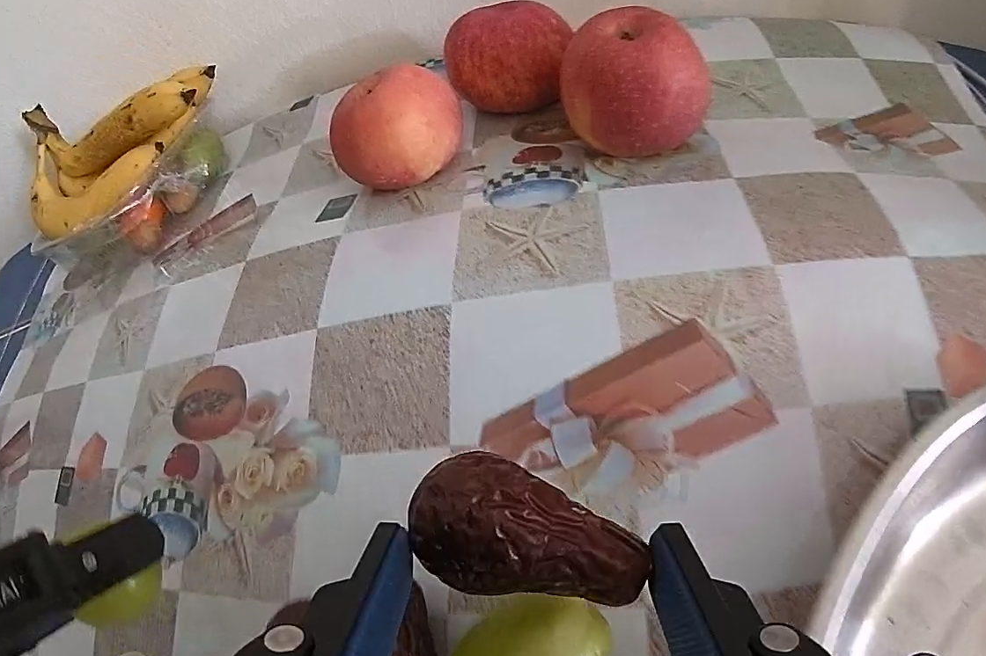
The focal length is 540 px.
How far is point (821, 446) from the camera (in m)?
0.17
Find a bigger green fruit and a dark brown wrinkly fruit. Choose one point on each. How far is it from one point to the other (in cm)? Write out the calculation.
Bigger green fruit: pixel (539, 652), depth ≈ 13.3 cm
Dark brown wrinkly fruit: pixel (490, 528), depth ≈ 10.9 cm
Difference across the image ≈ 4.2 cm
Depth difference = 13.3 − 10.9 = 2.4 cm
Straight-line distance = √(difference across the image² + depth difference²) = √(4.2² + 2.4²) = 4.8 cm
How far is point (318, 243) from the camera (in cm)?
26.9
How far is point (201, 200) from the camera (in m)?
0.34
